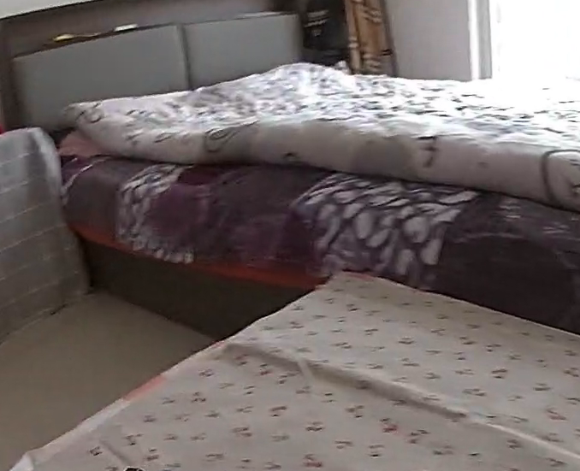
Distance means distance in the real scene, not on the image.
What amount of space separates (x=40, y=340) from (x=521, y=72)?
2467 mm

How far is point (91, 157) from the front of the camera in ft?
4.848

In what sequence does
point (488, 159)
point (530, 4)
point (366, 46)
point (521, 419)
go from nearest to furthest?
point (521, 419) → point (488, 159) → point (530, 4) → point (366, 46)

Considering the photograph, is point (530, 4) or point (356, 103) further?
point (530, 4)

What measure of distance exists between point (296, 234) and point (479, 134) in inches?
12.44

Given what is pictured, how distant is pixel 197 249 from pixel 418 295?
0.495m

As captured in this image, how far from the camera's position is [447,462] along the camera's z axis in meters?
0.379

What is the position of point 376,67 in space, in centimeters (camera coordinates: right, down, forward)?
(44.2, -92.5, 275.9)

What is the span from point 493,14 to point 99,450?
2729 mm

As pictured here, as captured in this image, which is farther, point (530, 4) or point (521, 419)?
point (530, 4)

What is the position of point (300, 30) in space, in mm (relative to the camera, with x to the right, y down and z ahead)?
(24, -1029, 2503)

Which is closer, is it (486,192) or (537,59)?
(486,192)

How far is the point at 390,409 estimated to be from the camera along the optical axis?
449 mm

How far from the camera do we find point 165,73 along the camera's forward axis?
6.488 ft

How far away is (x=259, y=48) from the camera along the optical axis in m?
2.321

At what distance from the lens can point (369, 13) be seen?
2.654m

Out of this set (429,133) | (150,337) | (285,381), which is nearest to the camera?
(285,381)

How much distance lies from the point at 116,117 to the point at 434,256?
1.175 meters

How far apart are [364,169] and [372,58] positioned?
2.079m

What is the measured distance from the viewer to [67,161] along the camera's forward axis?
152.4cm

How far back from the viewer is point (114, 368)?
43.66 inches

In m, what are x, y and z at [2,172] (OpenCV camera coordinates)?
(-0.773, -0.197, 1.266)

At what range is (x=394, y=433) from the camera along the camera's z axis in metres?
0.422
